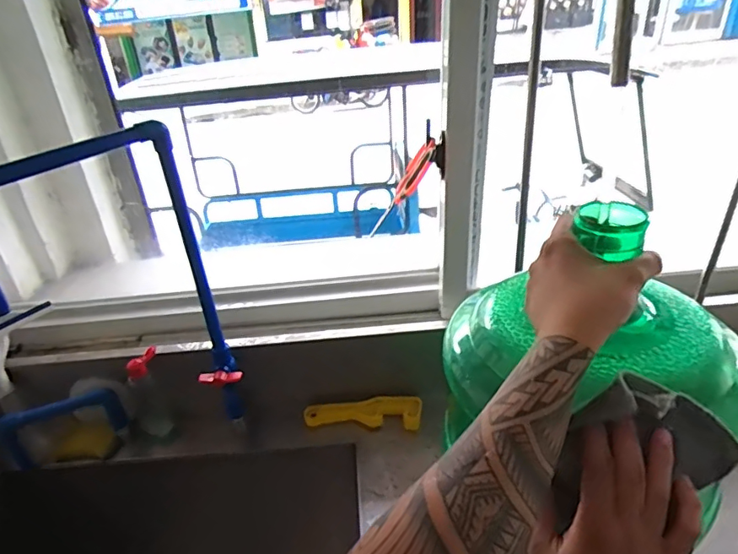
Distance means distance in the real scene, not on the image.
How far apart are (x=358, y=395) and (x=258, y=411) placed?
0.560 ft

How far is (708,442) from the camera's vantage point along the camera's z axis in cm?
37.6

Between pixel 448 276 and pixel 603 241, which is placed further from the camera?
pixel 448 276

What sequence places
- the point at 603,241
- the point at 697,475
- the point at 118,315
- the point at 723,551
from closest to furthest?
the point at 697,475, the point at 603,241, the point at 723,551, the point at 118,315

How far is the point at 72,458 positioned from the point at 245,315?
36.6 cm

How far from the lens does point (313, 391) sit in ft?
2.825

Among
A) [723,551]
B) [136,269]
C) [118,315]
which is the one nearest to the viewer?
[723,551]

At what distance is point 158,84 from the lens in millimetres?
2432

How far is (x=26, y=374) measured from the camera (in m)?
0.805

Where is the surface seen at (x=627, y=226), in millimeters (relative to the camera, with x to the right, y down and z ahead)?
(205, -40, 418)

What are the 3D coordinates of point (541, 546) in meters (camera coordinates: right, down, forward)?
(0.123, 0.194, 0.373)

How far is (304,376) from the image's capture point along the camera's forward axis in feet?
2.803

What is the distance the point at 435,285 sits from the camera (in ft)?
2.953

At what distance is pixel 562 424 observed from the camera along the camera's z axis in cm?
35.7

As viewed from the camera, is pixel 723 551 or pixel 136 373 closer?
pixel 723 551

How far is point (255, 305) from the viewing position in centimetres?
90.8

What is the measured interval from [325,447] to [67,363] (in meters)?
0.452

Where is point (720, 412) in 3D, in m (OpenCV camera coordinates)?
(0.261, 0.101, 0.395)

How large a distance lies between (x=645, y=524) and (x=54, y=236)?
1.222 m

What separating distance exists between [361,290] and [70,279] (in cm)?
64.2

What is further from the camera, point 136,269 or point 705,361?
point 136,269

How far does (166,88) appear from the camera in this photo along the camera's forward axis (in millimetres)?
2420

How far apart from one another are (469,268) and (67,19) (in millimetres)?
918
